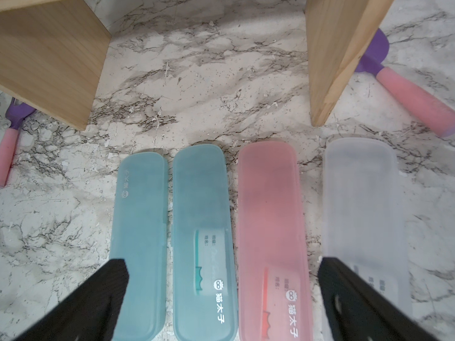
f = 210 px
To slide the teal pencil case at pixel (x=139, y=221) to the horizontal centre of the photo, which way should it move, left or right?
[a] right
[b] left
[a] right
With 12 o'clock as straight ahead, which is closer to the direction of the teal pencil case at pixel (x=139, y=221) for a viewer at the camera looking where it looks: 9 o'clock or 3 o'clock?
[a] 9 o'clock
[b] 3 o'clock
[a] 9 o'clock
